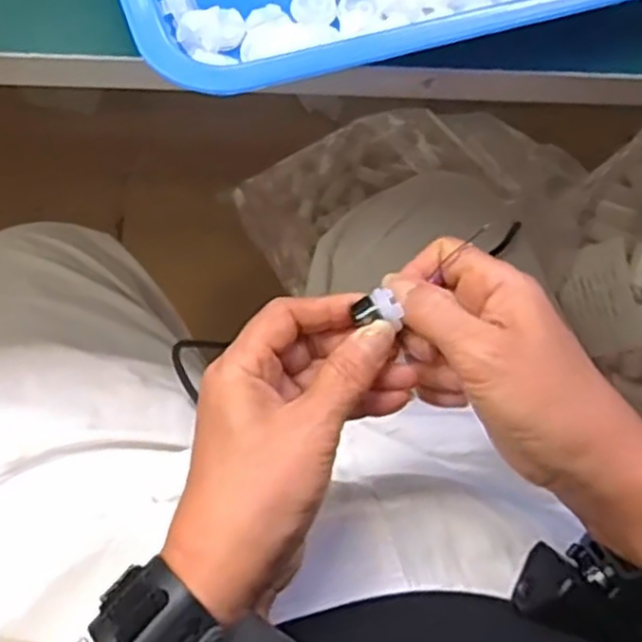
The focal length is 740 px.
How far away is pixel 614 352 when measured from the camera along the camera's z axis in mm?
704

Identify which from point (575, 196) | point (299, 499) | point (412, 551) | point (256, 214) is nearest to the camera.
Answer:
point (299, 499)

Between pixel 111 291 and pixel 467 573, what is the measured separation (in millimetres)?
318

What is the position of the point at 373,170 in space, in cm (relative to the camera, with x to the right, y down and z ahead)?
(6.6, -19.8, 95.4)

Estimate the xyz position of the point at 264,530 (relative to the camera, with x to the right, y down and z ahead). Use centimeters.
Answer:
(-2.2, 7.7, 29.1)

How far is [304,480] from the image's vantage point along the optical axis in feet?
0.98

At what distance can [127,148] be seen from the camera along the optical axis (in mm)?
1129

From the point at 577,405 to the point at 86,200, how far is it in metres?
0.96

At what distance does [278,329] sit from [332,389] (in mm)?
36

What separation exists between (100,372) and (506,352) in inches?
11.30

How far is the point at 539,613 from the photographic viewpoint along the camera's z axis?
13.70 inches

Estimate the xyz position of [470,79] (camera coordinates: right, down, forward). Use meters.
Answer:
(0.070, -0.114, 0.342)

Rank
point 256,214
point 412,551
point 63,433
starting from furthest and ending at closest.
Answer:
point 256,214
point 63,433
point 412,551

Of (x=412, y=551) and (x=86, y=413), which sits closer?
(x=412, y=551)

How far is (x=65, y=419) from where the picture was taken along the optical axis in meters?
0.46

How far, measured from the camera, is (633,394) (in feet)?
2.34

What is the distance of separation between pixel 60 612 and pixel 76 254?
0.920 feet

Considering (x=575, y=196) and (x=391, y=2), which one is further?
(x=575, y=196)

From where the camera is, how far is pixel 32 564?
393mm

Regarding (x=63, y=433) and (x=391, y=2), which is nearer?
(x=391, y=2)

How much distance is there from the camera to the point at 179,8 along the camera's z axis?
30.8cm

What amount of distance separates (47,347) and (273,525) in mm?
269

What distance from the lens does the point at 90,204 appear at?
1.12 meters
